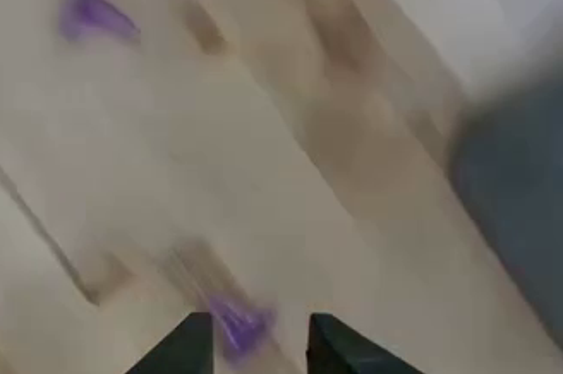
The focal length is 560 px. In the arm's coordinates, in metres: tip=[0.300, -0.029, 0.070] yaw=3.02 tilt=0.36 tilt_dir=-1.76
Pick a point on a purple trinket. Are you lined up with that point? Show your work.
Purple trinket: at (239, 326)
Spot straight below the gripper: (246, 306)
Gap right in the picture: about -0.002 m
Gap up in the picture: about -0.006 m
Picture right, in the arm's axes = (cos(yaw), sin(yaw)) = (cos(3.02), sin(3.02)) = (-0.993, 0.121)
Picture up, in the arm's axes = (-sin(yaw), cos(yaw)) = (-0.121, -0.993)
Move = gap right * picture right + gap up * picture up = -0.002 * (-0.993, 0.121) + (-0.006) * (-0.121, -0.993) = (0.003, 0.006) m
Goal = tip + move = (0.300, -0.029) + (0.003, 0.006) = (0.303, -0.023) m
Distance to move = sqrt(0.003^2 + 0.006^2) = 0.007 m
Lined up (within 0.02 m)? 0.007 < 0.02, so yes
